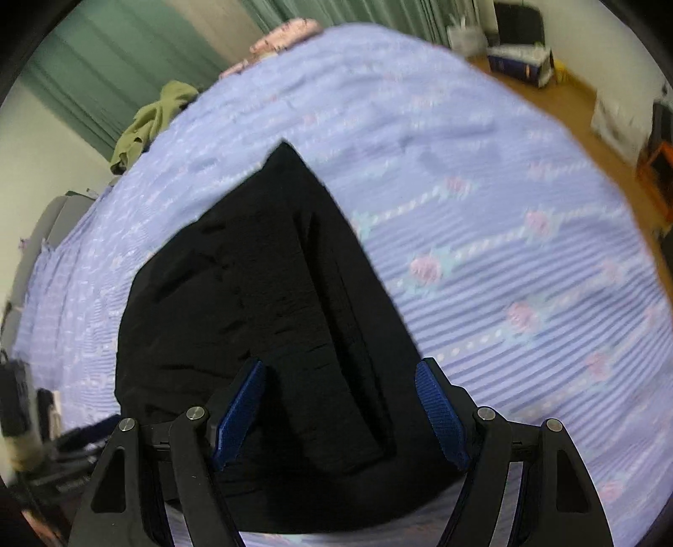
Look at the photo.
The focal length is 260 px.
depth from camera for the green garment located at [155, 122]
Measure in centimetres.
69.8 centimetres.
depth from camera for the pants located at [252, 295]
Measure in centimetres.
15.9 centimetres.
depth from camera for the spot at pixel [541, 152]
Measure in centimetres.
15.5 centimetres.
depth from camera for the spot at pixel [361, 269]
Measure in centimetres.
16.2 centimetres.
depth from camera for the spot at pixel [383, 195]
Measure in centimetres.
18.4 centimetres.
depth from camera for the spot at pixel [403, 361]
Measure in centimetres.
13.2 centimetres.
